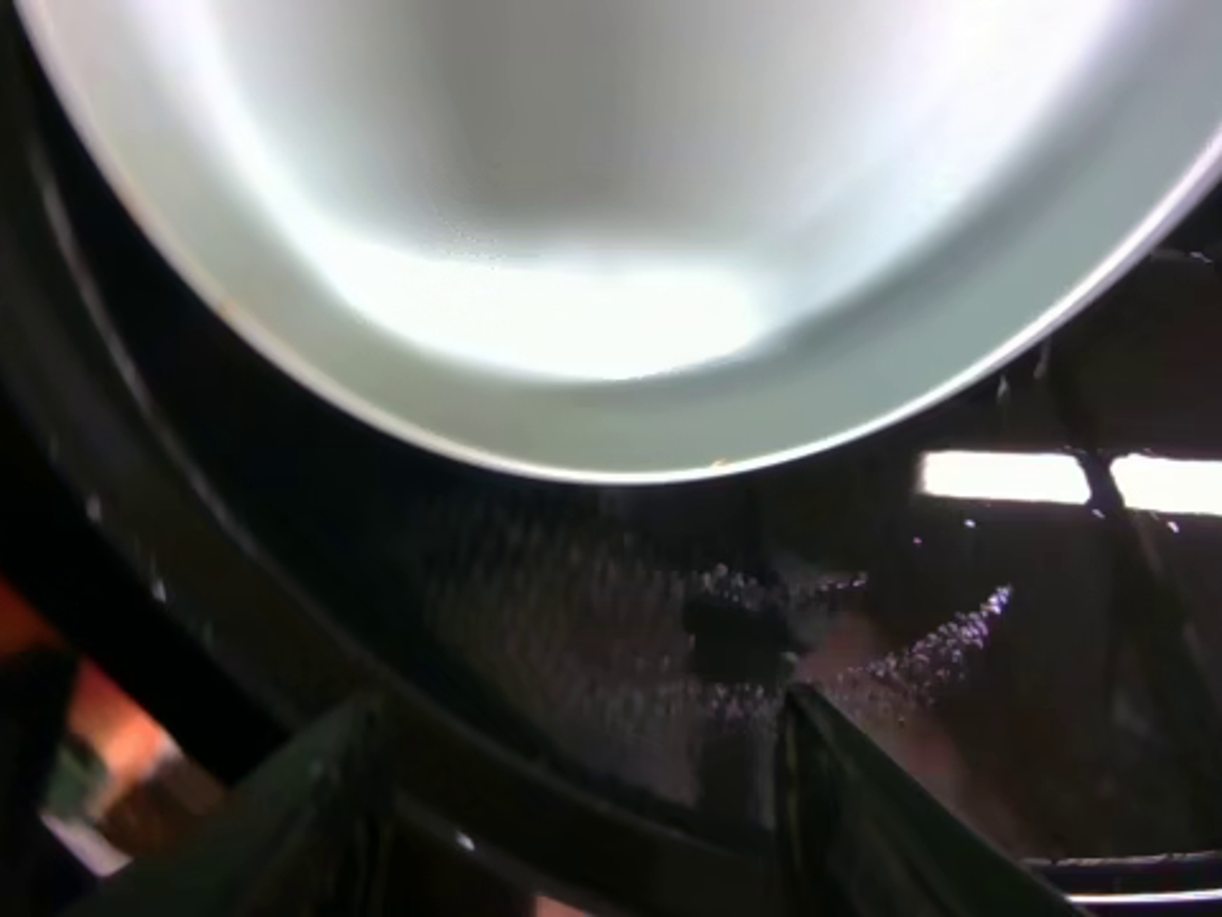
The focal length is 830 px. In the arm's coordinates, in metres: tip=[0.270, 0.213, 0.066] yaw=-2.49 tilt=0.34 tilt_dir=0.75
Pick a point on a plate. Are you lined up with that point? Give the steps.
Plate: pixel (660, 205)
Going straight down, the gripper lands at: (711, 468)
Offset right in the image ≈ -0.013 m
Offset up in the image ≈ 0.049 m
Image right, in the arm's axes = (cos(yaw), sin(yaw)) = (cos(-2.49), sin(-2.49)) = (-0.795, -0.606)
Image up, in the arm's axes = (-sin(yaw), cos(yaw)) = (0.606, -0.795)
Move = offset right × image right + offset up × image up = -0.013 × (-0.795, -0.606) + 0.049 × (0.606, -0.795) = (0.040, -0.031) m
New position = tip + move = (0.270, 0.213) + (0.040, -0.031) = (0.310, 0.182) m
Distance to move = √(0.040² + (-0.031)²) = 0.051 m
Lined up (within 0.02 m)? 0.051 ≥ 0.02, so no
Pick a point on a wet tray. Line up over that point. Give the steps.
Wet tray: pixel (991, 587)
Going straight down, the gripper lands at: (711, 468)
Offset right in the image ≈ 0.053 m
Offset up in the image ≈ -0.015 m
Image right, in the arm's axes = (cos(yaw), sin(yaw)) = (cos(-2.49), sin(-2.49)) = (-0.795, -0.606)
Image up, in the arm's axes = (-sin(yaw), cos(yaw)) = (0.606, -0.795)
Move = offset right × image right + offset up × image up = 0.053 × (-0.795, -0.606) + (-0.015) × (0.606, -0.795) = (-0.051, -0.020) m
New position = tip + move = (0.270, 0.213) + (-0.051, -0.020) = (0.219, 0.193) m
Distance to move = √((-0.051)² + (-0.020)²) = 0.055 m
Lined up before moving (within 0.02 m)? 0.055 ≥ 0.02, so no
